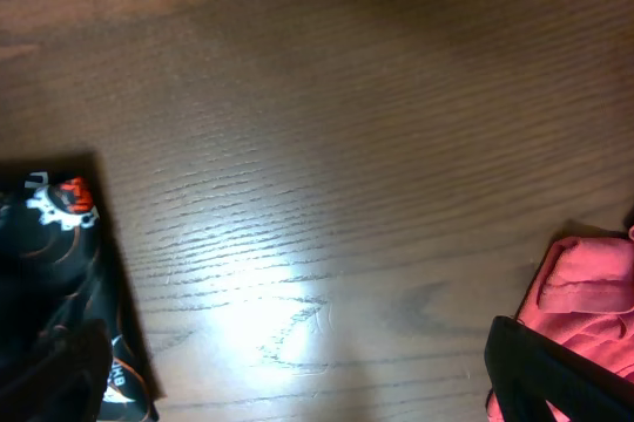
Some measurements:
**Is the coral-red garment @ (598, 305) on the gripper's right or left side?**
right

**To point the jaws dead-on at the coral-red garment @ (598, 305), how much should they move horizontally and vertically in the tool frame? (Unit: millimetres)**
right by 177 millimetres / down by 72 millimetres

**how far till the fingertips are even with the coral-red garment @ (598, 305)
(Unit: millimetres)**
108 millimetres

